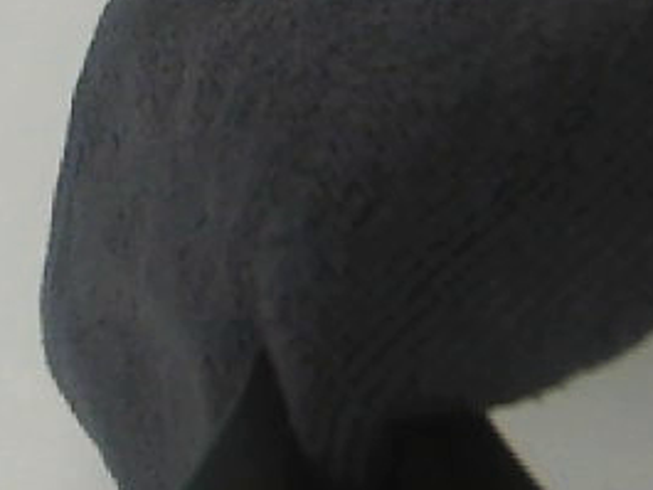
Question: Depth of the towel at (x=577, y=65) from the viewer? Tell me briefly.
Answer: I'd estimate 9.6 centimeters.

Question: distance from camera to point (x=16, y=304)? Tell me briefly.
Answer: It's 36.5 centimeters away.

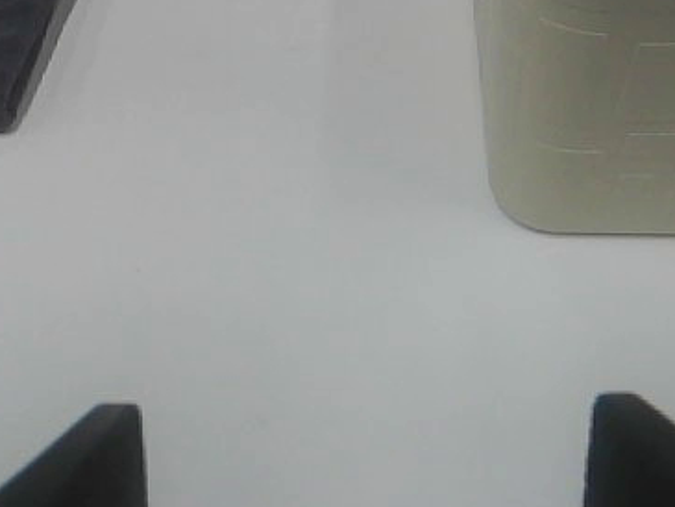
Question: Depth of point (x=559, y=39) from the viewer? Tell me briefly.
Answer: I'd estimate 34.0 centimeters.

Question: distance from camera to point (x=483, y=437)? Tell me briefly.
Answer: It's 37.5 centimeters away.

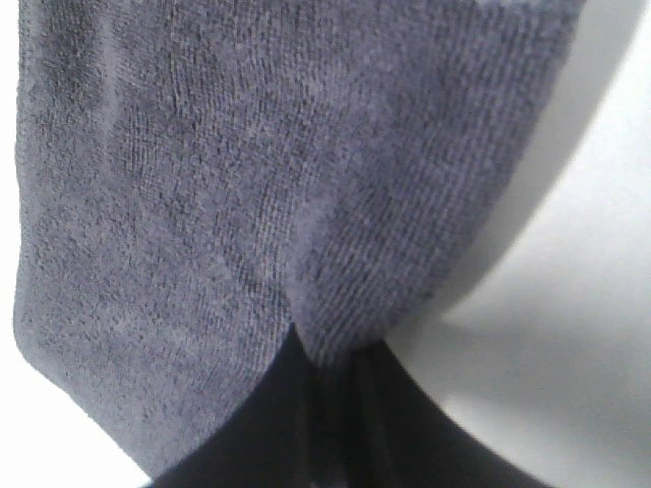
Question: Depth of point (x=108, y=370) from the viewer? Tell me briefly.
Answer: I'd estimate 17.3 centimeters.

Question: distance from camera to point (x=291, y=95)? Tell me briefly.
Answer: It's 11.8 centimeters away.

